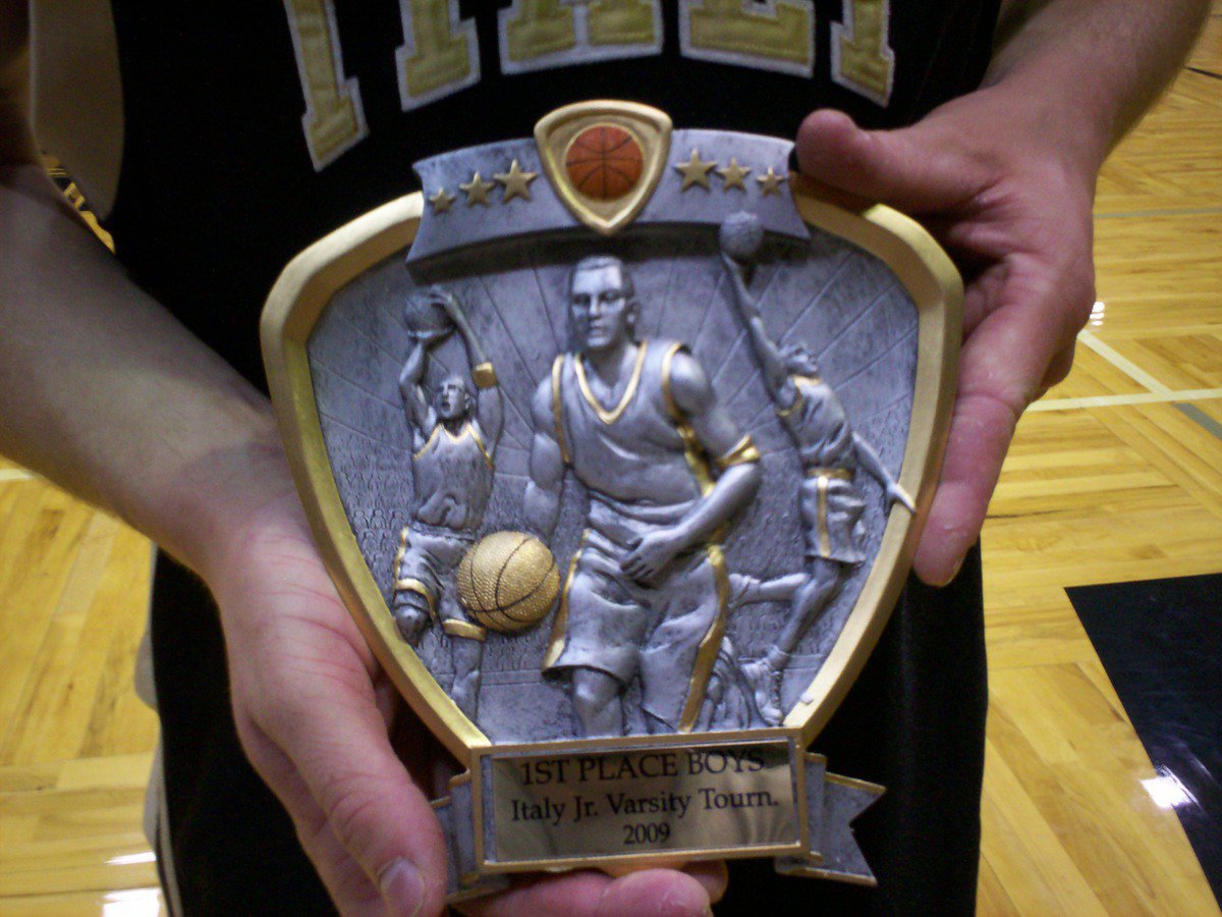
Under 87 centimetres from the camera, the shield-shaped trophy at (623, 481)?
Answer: yes
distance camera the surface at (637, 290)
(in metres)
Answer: 0.386 metres
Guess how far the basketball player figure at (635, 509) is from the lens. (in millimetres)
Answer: 385 millimetres
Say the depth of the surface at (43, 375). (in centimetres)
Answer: 39.6 centimetres
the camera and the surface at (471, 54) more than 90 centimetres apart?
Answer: no
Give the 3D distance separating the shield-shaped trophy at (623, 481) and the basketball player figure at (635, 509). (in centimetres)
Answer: 0.8 centimetres
